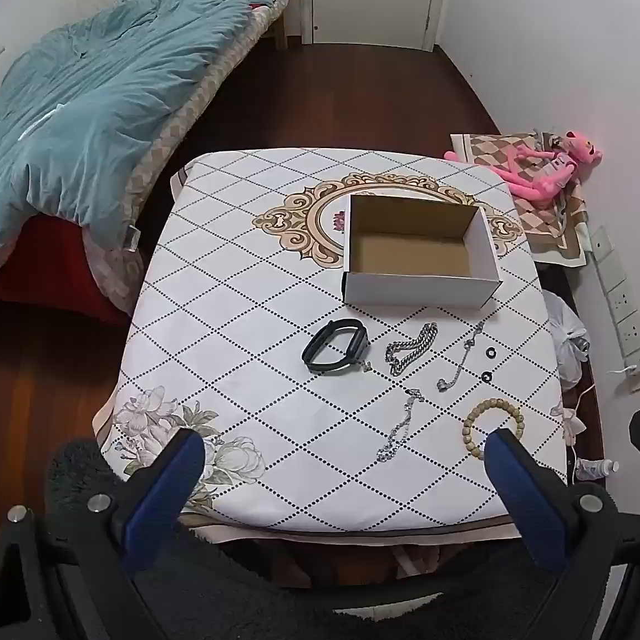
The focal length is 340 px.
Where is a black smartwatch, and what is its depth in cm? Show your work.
Location: (359, 343)
Endpoints: (302, 353), (366, 337)
Apparent size = √((366 - 302)² + (353 - 337)²) = 66 px
Actual size ≈ 7.3 cm
Depth = focal length × actual size / apparent size = 340 × 7.3 / 66 = 37.6 cm
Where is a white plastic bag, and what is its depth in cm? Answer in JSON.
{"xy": [568, 331], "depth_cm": 71.3}
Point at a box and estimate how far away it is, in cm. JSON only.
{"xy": [411, 250], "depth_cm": 44.9}
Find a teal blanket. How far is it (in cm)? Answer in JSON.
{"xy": [106, 121], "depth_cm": 39.7}
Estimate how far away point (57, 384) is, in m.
0.766
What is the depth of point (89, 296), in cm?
57.0
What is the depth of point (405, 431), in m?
0.355
